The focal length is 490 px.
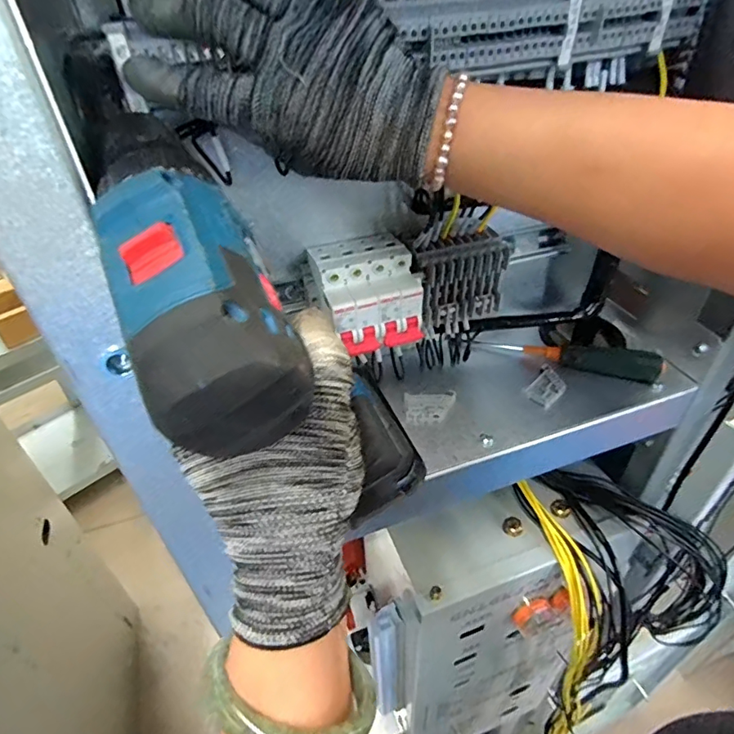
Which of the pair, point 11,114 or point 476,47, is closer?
point 11,114

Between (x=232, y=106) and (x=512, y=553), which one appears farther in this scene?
(x=512, y=553)

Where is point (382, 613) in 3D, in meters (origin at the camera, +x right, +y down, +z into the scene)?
(0.019, 0.303, 0.602)

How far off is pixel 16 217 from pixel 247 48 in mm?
124

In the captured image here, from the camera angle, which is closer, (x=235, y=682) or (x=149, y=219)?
(x=149, y=219)

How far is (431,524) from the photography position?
20.26 inches

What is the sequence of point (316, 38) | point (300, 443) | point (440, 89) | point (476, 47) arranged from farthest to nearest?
point (476, 47)
point (440, 89)
point (316, 38)
point (300, 443)

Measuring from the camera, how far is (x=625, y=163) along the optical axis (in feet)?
0.746

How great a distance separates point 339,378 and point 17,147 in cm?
13.7

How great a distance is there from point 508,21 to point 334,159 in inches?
5.55

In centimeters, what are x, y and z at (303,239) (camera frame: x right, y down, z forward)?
(-5.0, -10.2, 38.9)

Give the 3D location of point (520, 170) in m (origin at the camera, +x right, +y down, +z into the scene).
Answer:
(0.076, -0.098, 0.244)

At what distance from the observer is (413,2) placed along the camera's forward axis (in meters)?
0.275

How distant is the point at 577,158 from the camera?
234 mm

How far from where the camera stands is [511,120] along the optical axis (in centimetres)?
24.2

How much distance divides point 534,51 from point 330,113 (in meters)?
0.160

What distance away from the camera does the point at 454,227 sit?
0.400 metres

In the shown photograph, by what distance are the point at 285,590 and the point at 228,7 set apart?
24.2 centimetres

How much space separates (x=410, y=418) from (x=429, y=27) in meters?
0.274

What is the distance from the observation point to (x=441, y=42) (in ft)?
0.929

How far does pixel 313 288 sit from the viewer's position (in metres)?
0.389

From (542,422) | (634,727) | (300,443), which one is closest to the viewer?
(300,443)

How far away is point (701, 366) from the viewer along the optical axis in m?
0.448
